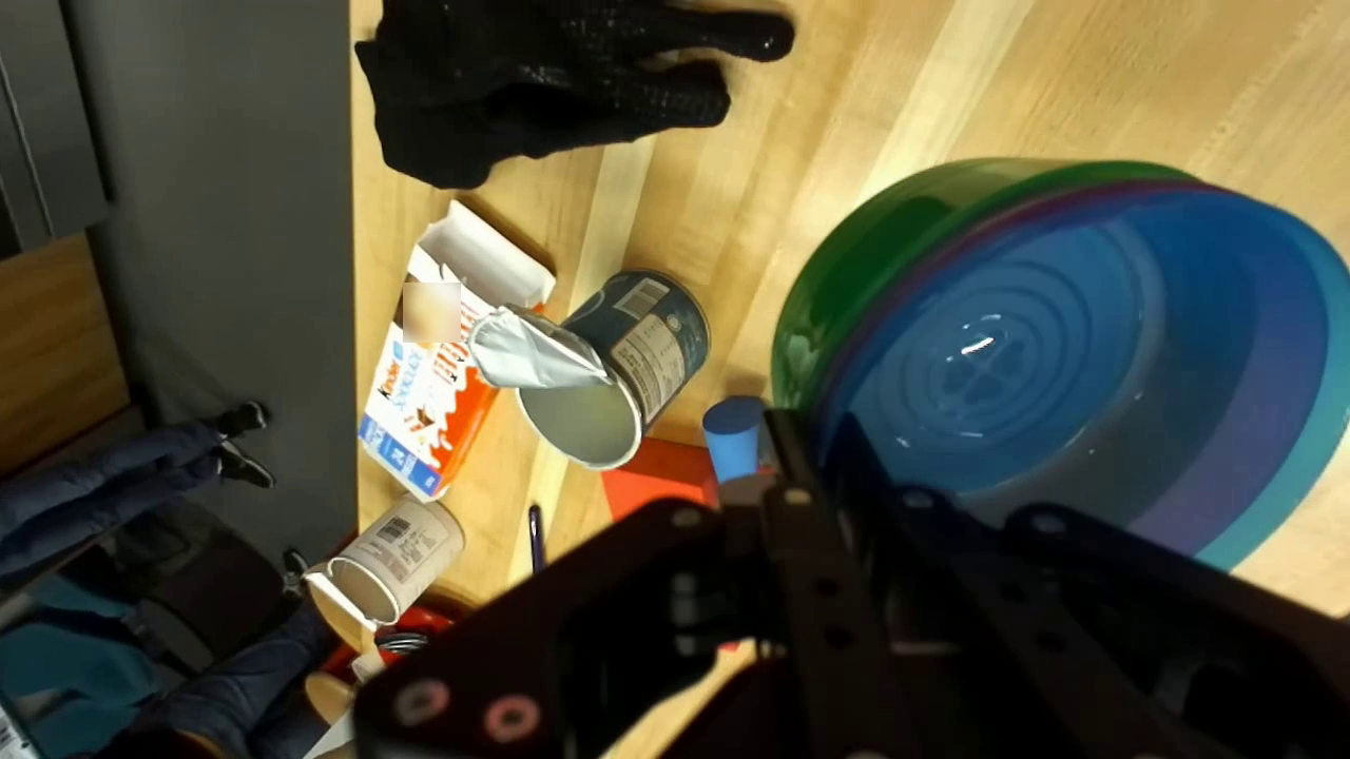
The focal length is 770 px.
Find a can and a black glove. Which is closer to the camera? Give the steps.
Can: pixel (639, 319), depth ~ 40.6 cm
Black glove: pixel (508, 77), depth ~ 34.7 cm
Depths: 34.7 < 40.6
Closer: black glove
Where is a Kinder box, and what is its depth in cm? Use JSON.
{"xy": [428, 402], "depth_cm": 56.4}
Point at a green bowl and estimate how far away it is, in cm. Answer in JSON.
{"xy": [925, 209], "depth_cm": 16.1}
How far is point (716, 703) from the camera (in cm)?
8.7
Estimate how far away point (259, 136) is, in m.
2.134
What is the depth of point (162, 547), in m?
4.111
